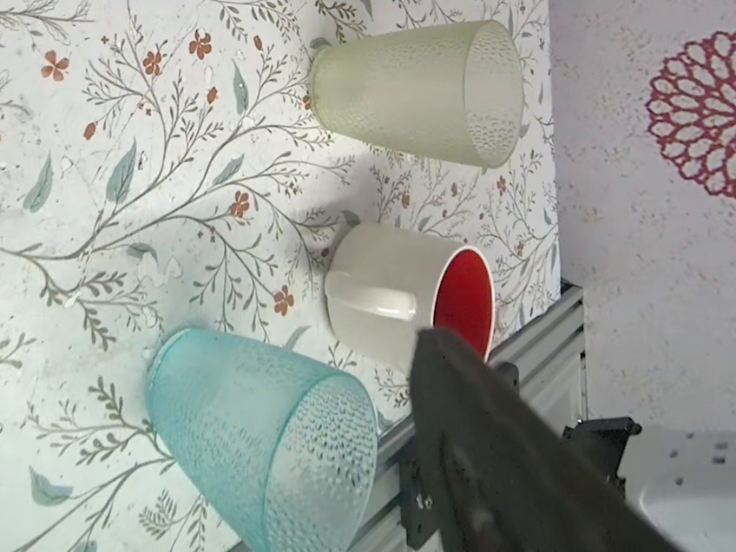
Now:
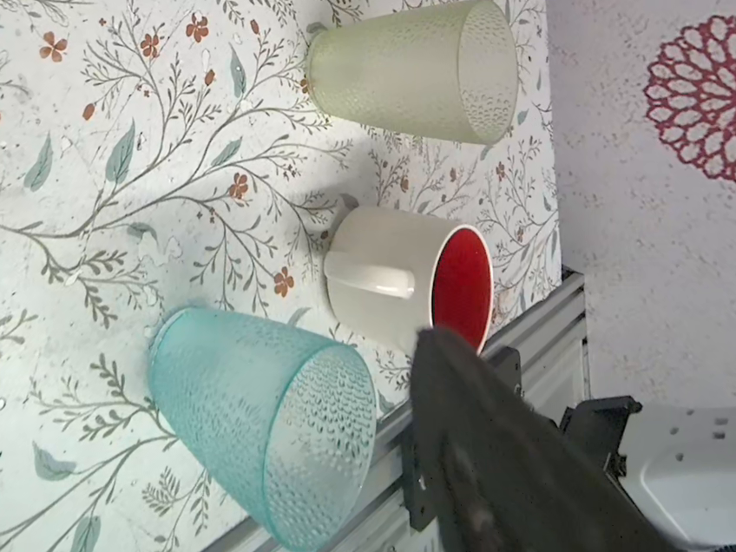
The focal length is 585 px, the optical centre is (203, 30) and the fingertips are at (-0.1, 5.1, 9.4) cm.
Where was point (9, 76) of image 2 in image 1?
[9, 96]
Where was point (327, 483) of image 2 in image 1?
[327, 512]
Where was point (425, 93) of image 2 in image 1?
[430, 114]
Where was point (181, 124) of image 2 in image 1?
[183, 142]
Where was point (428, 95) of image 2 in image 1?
[433, 115]
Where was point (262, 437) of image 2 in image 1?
[263, 469]
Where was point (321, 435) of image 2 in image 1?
[321, 462]
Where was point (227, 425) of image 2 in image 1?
[227, 455]
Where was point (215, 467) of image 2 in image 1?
[214, 496]
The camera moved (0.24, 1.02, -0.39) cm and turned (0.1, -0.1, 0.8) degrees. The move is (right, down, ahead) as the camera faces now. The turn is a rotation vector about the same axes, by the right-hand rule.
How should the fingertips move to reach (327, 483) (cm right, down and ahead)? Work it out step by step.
Same point in image 1: (327, 512)
Lens distortion: small
With the camera's turn undone = (327, 512) rotated by (-0.1, 0.1, -0.8) degrees = (335, 512)
Parallax in y = 512 - 483 = 29 px
Pixels from centre = 512 - 30 = 482 px
Depth = (focal length * move down - pixels from centre * move ahead) / parallax = (585 * 1.02 - 482 * (-0.39)) / 29 = (596.7 - (-187.98)) / 29 = 784.68 / 29 = 27.1 cm
Right of the camera ≈ 5.9 cm
Down from the camera ≈ 19.7 cm
From the fingertips = (right, down, depth) - fingertips = (5.9, 19.7, 27.1) - (-0.1, 5.1, 9.4) = (6.0, 14.6, 17.7) cm
If I closed now, would that point be between the fingertips? no
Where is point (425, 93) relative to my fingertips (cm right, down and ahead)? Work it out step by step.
Same point in image 1: (430, 114)
Lens distortion: small
With the camera's turn undone = (430, 114) rotated by (-0.1, 0.1, -0.8) degrees = (432, 112)
Parallax in y = 112 - 93 = 19 px
Pixels from centre = 112 - 30 = 82 px
Depth = (focal length * move down - pixels from centre * move ahead) / parallax = (585 * 1.02 - 82 * (-0.39)) / 19 = (596.7 - (-31.98)) / 19 = 628.68 / 19 = 33.1 cm
Right of the camera ≈ 12.7 cm
Down from the camera ≈ 3.3 cm
From the fingertips = (right, down, depth) - fingertips = (12.7, 3.3, 33.1) - (-0.1, 5.1, 9.4) = (12.8, -1.8, 23.7) cm
If I closed now, would that point be between the fingertips? no
